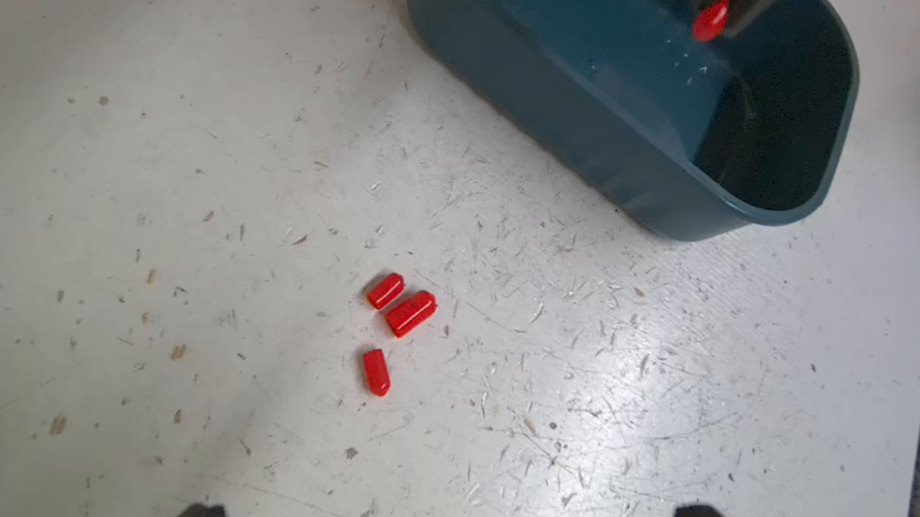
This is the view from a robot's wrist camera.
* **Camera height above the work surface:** 9.0 inches
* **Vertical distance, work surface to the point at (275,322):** 0.0 inches
